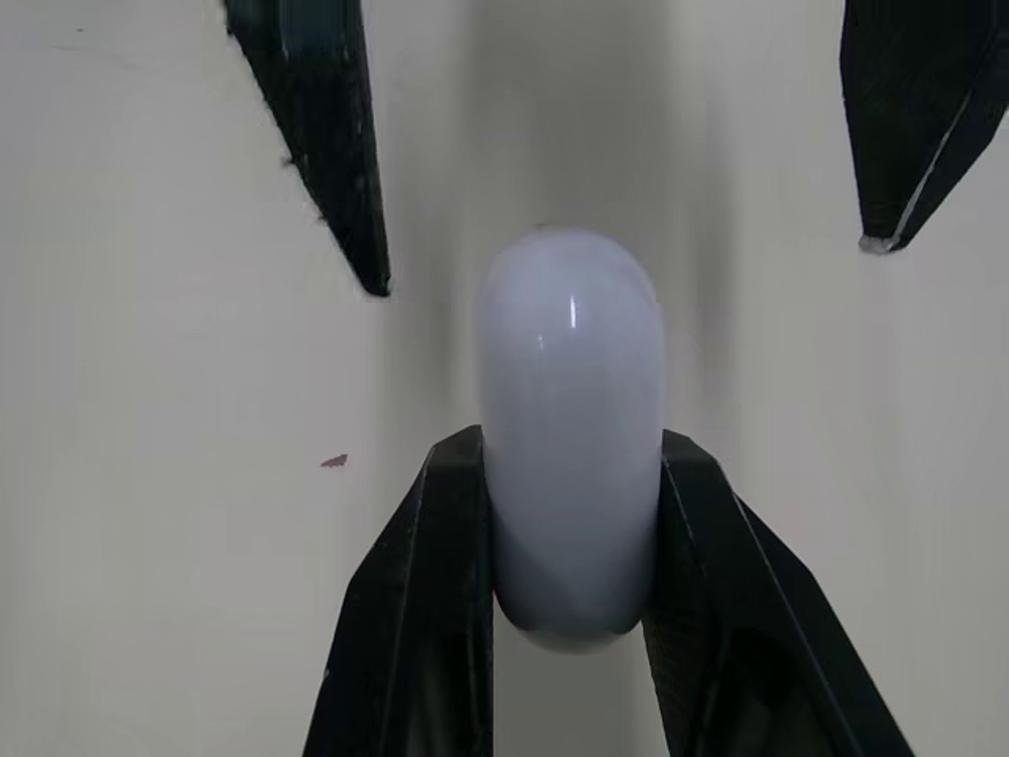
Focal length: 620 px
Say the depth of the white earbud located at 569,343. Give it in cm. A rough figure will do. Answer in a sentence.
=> The white earbud located at 569,343 sits about 6 centimeters away.
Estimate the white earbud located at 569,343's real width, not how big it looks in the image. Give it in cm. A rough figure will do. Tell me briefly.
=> Probably around 2 centimeters.
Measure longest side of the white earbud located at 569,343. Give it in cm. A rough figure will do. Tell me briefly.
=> 5 centimeters or so.
